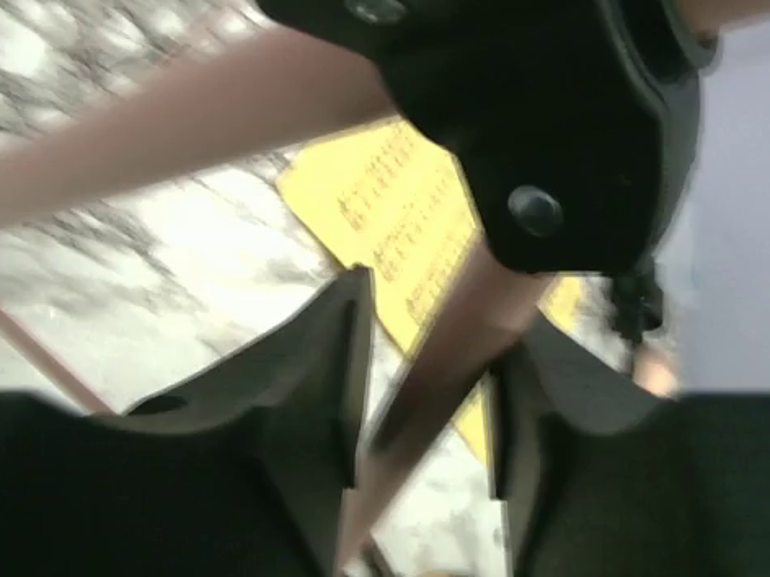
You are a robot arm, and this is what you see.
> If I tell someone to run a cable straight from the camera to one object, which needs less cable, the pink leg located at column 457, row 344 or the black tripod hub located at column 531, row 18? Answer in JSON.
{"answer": "the black tripod hub"}
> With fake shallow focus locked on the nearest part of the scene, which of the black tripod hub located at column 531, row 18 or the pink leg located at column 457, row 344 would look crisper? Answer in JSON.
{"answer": "the black tripod hub"}
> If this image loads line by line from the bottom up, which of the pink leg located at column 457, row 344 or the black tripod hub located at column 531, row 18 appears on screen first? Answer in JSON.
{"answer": "the pink leg"}
